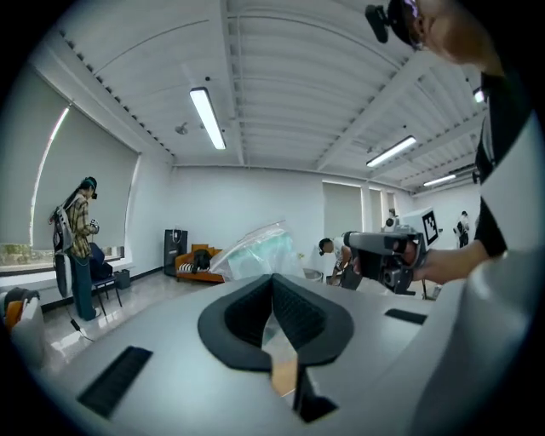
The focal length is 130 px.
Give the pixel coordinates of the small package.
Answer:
(261, 249)

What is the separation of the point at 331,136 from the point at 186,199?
350.3cm

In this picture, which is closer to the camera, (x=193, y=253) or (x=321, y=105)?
(x=321, y=105)

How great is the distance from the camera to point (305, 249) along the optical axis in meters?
3.04

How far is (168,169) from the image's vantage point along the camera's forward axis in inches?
105.16

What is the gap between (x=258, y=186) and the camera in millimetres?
3088

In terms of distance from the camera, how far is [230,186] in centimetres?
300.9

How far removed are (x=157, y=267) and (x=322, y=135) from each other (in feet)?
15.03

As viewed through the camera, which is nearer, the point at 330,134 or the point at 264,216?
the point at 330,134

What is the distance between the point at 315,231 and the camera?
313.5 centimetres

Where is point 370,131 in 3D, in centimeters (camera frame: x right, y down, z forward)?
(175.7, -147.4, 171.3)

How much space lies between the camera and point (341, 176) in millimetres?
3475

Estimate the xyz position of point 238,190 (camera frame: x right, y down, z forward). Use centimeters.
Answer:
(-78.7, -57.7, 302.3)

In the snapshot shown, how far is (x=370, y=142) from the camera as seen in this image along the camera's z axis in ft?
6.57

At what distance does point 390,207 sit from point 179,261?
21.116ft

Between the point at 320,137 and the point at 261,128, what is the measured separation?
3.601 ft

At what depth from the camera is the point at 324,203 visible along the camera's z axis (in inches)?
131.00
